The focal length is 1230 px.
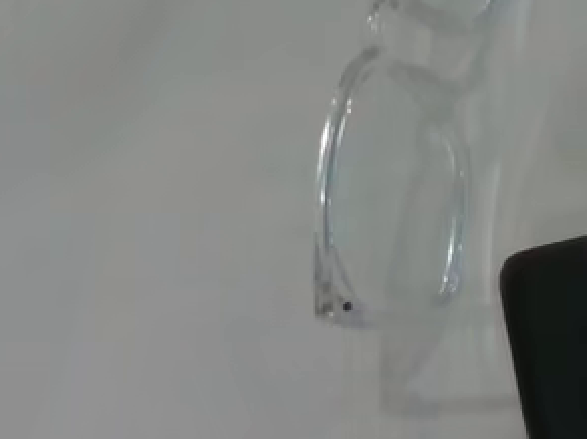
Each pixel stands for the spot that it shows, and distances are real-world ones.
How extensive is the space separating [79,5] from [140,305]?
0.13m

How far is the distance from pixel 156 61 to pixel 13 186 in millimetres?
67

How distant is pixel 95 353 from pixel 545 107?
0.486 feet

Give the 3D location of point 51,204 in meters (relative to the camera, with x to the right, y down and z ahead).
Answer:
(-0.078, -0.005, 0.395)

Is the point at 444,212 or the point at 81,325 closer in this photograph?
the point at 444,212

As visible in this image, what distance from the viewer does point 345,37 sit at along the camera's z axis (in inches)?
13.51

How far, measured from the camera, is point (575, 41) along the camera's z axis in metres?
0.30

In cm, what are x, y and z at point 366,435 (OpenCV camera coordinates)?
(1.7, 5.1, 29.2)

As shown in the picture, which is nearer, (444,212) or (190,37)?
(444,212)

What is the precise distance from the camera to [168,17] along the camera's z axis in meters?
0.39

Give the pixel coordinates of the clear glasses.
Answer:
[404, 81]

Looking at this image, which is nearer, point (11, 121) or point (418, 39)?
point (418, 39)

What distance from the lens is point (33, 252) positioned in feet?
1.28

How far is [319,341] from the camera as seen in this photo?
311mm

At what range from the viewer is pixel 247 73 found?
0.36 m

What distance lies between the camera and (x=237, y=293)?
13.15 inches

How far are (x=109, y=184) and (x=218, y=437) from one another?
0.328ft

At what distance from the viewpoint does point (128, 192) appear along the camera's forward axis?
1.232 ft
